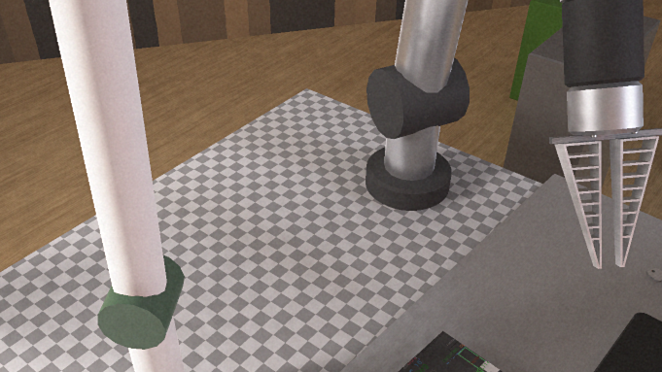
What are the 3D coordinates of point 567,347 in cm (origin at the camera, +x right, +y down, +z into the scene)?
(24.7, 16.9, 68.5)

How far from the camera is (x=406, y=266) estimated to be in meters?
0.781

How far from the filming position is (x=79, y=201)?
2151mm

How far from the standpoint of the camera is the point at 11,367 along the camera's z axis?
0.654m

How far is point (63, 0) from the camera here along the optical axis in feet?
1.112

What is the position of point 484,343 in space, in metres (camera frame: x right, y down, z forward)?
(0.162, 0.166, 0.687)

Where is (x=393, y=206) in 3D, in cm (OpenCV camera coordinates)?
(8.2, 2.7, 86.1)

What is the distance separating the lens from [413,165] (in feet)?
2.769

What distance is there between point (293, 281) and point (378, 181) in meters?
0.188

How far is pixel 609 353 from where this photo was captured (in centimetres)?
67.0

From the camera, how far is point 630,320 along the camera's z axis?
0.717m

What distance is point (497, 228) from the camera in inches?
32.84

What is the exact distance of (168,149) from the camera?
2.402 meters
